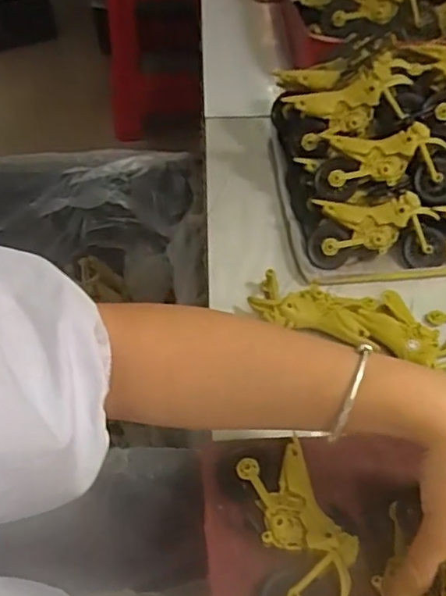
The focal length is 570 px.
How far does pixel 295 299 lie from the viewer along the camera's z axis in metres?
0.453

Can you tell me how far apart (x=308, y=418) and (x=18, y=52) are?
2.372 meters

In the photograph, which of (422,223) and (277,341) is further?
(422,223)

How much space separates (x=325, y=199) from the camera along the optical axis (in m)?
0.493

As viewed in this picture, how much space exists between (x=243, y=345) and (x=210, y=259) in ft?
0.741

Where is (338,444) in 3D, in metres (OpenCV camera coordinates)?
(0.079, 0.100, 0.383)

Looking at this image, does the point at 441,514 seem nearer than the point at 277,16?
Yes

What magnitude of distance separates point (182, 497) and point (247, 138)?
0.375m

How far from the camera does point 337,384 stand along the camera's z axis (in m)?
0.286

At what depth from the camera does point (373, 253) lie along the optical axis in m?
0.496

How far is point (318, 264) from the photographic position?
48.7cm

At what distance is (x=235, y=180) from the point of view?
58.4cm

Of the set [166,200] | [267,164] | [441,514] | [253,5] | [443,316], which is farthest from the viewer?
[253,5]

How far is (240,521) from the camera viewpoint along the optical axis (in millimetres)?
355

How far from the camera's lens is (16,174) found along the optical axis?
74.6cm

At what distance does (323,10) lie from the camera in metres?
0.636

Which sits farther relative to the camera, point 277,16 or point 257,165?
point 277,16

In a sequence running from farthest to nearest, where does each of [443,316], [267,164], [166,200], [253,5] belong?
[253,5] > [166,200] > [267,164] > [443,316]

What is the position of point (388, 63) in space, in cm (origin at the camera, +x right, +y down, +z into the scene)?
(14.1, -19.7, 49.8)

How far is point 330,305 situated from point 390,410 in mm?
182

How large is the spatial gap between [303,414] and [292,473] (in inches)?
3.02

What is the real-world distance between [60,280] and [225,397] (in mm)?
103

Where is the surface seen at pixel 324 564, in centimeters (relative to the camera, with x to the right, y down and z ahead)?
(5.9, 15.4, 31.8)
